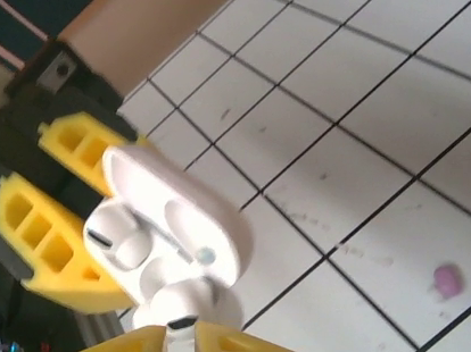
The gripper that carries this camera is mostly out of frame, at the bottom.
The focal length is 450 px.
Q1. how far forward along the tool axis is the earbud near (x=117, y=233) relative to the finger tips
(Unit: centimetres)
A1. 4.7 cm.

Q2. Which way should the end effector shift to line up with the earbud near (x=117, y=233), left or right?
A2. Left.

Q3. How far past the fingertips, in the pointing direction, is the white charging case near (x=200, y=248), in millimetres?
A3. 33 mm.

